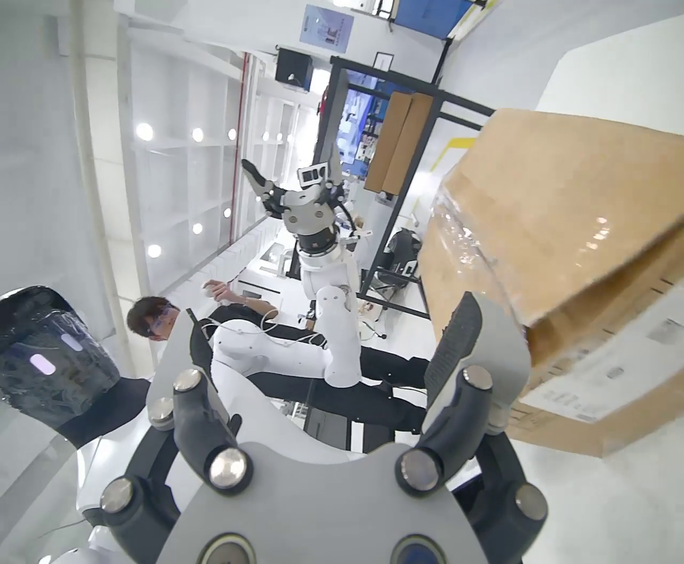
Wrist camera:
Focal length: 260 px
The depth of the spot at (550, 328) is 0.18 m.
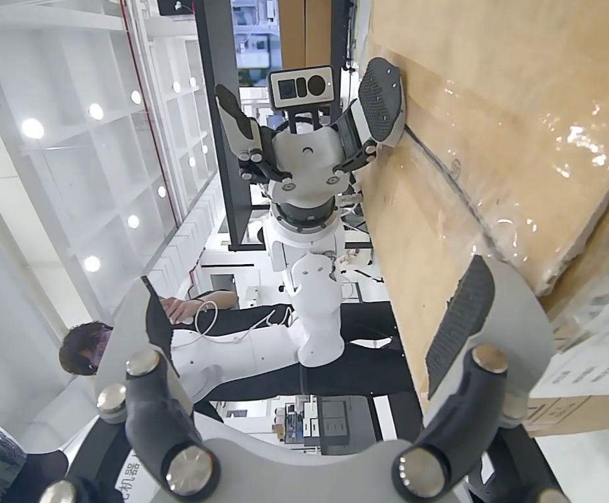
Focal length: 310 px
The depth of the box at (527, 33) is 0.09 m.
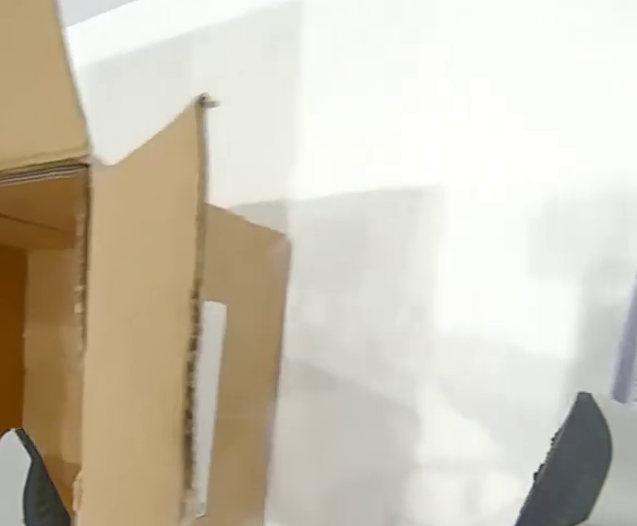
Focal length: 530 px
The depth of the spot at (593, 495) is 0.08 m.
